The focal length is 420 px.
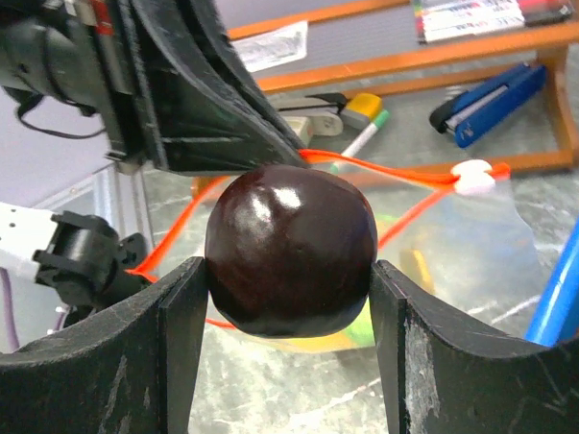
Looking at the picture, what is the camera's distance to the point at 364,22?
491 millimetres

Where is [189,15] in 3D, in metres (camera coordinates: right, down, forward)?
(-0.048, -0.098, 0.203)

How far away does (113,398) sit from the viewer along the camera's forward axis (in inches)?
2.83

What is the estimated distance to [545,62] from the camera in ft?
1.66

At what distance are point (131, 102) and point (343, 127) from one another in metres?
0.42

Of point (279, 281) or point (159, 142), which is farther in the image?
point (159, 142)

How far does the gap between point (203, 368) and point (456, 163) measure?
1.265 ft

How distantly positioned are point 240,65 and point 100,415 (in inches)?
7.54

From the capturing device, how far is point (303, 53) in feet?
1.61

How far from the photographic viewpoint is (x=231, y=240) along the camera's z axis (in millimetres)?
133

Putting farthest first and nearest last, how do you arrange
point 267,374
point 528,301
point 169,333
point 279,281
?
1. point 267,374
2. point 528,301
3. point 279,281
4. point 169,333

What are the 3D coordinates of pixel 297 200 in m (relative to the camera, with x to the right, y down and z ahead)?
(0.002, -0.005, 0.130)

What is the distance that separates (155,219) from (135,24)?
48.7 centimetres

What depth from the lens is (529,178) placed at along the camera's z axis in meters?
0.48

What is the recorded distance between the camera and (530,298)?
0.41m

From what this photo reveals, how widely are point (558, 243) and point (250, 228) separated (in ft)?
1.39

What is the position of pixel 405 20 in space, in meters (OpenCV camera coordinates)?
(0.132, -0.223, 0.465)

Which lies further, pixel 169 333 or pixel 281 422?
pixel 281 422

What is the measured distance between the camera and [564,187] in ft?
1.51

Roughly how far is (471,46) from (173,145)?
327 millimetres

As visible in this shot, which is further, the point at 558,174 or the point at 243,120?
the point at 558,174

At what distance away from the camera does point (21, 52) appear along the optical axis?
0.722ft

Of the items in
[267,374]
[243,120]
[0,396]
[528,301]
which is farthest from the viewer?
[267,374]
